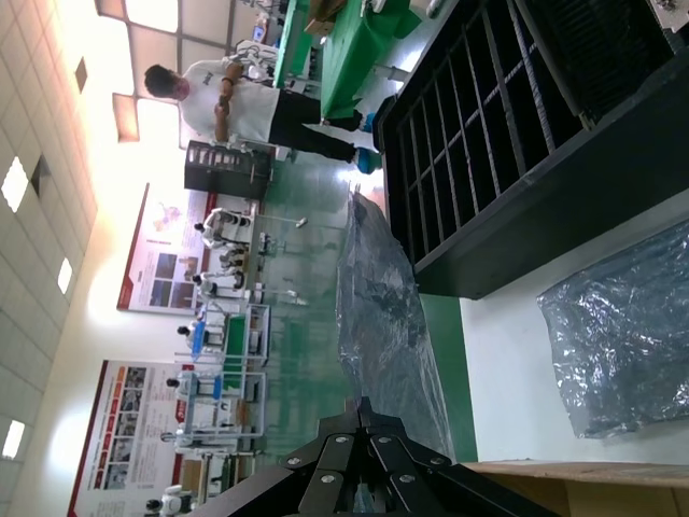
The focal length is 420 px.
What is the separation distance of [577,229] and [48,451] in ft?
25.210

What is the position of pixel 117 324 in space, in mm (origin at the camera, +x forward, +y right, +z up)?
(6698, -3570, -1090)

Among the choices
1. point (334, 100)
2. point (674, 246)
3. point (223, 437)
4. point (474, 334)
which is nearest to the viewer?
point (674, 246)

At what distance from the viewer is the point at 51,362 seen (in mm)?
6293

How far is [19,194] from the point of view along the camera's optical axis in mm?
4917

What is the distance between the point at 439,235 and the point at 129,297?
7.254 m

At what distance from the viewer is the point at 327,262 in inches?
162.72

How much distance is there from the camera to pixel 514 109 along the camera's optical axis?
0.478m

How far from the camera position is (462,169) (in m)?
0.575

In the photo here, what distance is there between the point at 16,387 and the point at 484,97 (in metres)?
6.847

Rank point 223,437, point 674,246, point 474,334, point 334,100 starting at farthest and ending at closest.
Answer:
point 223,437, point 334,100, point 474,334, point 674,246

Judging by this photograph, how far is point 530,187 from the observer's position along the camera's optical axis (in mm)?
396

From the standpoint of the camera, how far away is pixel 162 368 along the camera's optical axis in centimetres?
659.6

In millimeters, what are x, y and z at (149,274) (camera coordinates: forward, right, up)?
(7011, -3206, -295)

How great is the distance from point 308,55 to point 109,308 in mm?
4957

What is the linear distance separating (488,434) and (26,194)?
6.144 m

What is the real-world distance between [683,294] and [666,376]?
0.073m

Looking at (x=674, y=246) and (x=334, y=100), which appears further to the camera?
(x=334, y=100)

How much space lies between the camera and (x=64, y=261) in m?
6.347

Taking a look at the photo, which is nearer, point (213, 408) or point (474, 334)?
point (474, 334)

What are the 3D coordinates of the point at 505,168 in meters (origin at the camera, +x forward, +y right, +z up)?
(0.500, 0.194, 0.104)

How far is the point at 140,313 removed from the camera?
6.809 m
